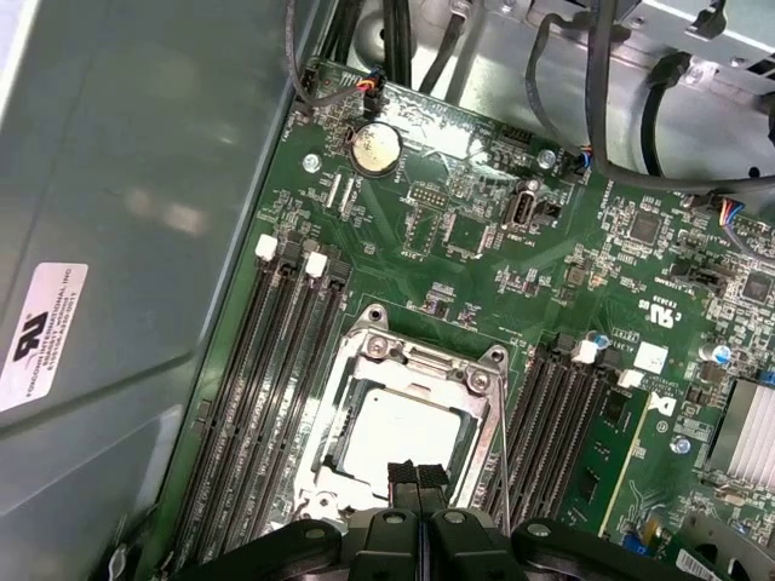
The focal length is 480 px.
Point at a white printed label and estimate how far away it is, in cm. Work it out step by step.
Pixel: (42, 333)
Edge pixels: (17, 407), (63, 263)
Size in the image = √((63 - 17)² + (407 - 263)²) = 151 px
Real size ≈ 3.1 cm
Depth = focal length × real size / size in the image = 480 × 3.1 / 151 = 9.9 cm
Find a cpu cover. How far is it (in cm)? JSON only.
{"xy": [424, 364], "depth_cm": 20.2}
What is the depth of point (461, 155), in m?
0.21
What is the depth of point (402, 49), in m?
0.21
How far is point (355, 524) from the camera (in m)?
0.11
